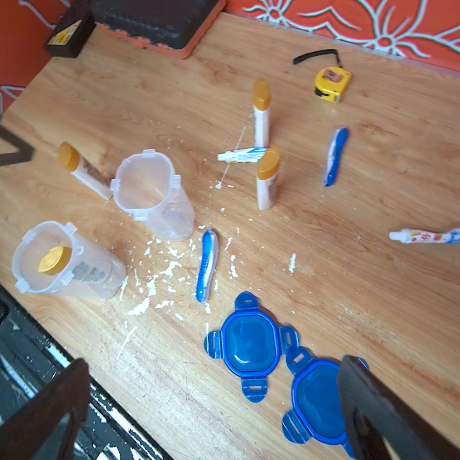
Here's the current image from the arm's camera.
* **the lid at (269, 163) offset from the gripper tips along pointing direction:** 25.5 centimetres
* **alignment offset from the gripper's centerline to the lid at (269, 163):** right by 6.6 centimetres, then up by 0.8 centimetres
* **gripper tip distance to the toothbrush at (211, 246):** 31.2 centimetres
